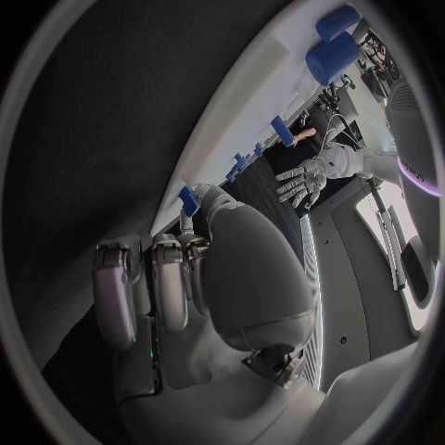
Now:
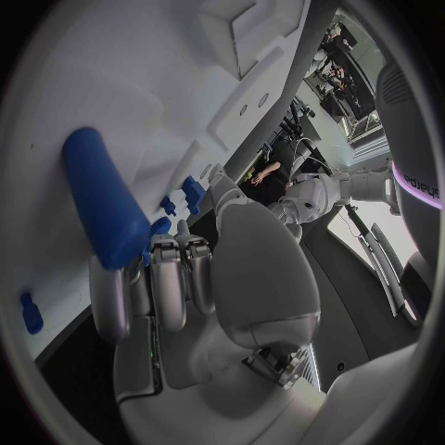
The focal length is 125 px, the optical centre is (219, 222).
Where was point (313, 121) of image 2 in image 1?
[352, 95]
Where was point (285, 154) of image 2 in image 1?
[320, 121]
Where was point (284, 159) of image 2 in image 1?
[319, 127]
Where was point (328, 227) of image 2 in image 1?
[357, 206]
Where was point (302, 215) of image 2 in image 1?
[327, 170]
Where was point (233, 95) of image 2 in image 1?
[296, 96]
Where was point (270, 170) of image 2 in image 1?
[305, 135]
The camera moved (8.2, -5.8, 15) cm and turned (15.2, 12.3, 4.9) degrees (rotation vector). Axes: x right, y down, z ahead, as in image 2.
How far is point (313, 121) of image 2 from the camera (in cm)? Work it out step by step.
Match in image 1: (352, 95)
Lens distortion: too large to triangulate
Estimated depth ≈ 186.5 cm
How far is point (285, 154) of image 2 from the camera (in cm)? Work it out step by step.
Match in image 1: (320, 121)
Lens distortion: too large to triangulate
Estimated depth ≈ 136.7 cm
